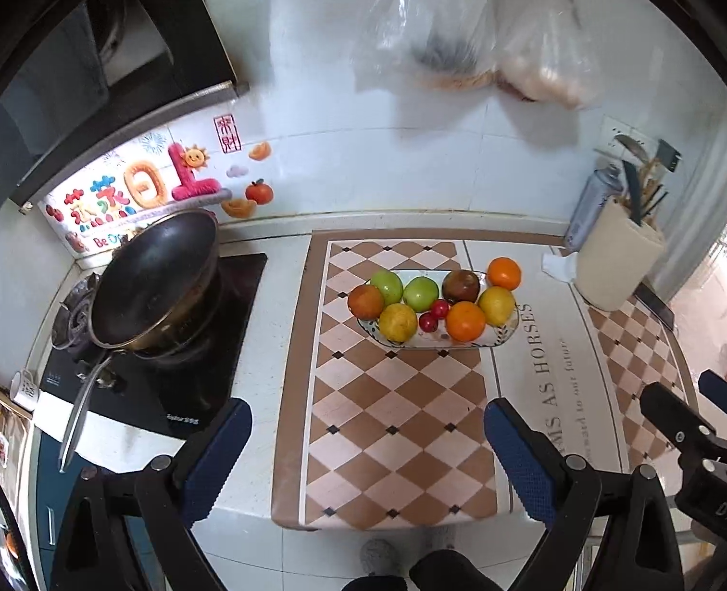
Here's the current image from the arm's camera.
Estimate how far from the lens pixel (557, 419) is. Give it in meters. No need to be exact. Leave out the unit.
0.36

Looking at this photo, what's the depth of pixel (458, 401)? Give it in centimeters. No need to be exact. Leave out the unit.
40

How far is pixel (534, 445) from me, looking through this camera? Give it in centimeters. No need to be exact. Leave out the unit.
7

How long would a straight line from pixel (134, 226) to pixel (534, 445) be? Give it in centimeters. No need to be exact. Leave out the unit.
89

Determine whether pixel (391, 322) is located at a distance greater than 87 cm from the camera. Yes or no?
no

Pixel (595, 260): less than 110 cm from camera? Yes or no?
yes

